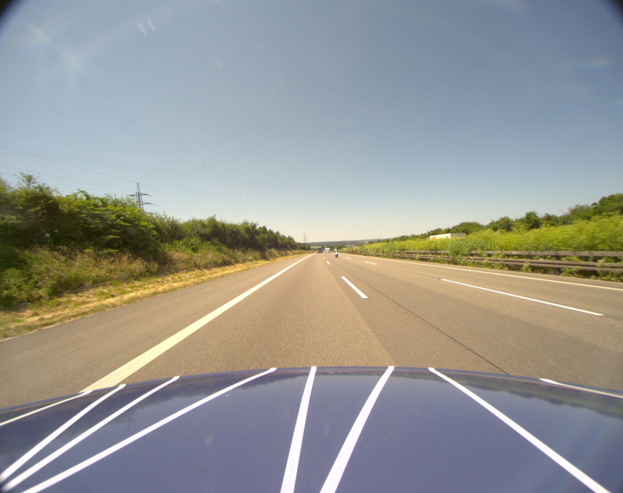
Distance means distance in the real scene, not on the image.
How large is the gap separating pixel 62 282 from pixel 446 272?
61.6ft

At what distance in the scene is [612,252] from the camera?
8374mm

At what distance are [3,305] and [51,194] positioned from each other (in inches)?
254

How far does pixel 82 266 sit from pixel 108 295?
2.50 meters

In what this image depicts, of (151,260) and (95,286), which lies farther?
(151,260)

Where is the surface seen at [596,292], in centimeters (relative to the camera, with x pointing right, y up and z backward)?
(967, -157, -761)

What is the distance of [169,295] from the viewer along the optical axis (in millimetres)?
9573

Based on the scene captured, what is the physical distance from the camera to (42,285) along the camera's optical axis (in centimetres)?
802

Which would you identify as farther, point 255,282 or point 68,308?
point 255,282

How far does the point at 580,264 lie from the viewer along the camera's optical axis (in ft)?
30.4

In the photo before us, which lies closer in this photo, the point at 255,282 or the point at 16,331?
the point at 16,331

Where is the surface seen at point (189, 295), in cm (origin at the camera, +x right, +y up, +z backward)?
(-487, -198, -915)

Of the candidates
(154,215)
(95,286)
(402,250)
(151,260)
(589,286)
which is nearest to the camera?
(589,286)

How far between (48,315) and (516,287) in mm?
16115

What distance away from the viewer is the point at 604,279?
841cm

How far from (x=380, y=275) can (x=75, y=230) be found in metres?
16.1

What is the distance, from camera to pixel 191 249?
20.7 meters

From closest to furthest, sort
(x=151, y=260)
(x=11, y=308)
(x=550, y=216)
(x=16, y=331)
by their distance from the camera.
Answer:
1. (x=16, y=331)
2. (x=11, y=308)
3. (x=151, y=260)
4. (x=550, y=216)

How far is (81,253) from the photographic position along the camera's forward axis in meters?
11.2

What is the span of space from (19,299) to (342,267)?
1780cm

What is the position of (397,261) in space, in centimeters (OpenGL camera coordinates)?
(1024, -184, -2721)

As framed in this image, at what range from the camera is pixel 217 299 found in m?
8.24

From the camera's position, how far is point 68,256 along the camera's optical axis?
1030 cm
